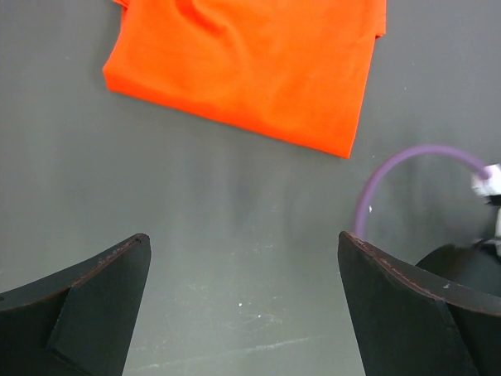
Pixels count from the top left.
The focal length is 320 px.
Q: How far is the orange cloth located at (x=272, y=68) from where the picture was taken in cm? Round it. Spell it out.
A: twenty-five centimetres
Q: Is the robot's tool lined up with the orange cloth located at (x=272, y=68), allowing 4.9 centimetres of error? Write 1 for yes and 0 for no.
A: 1
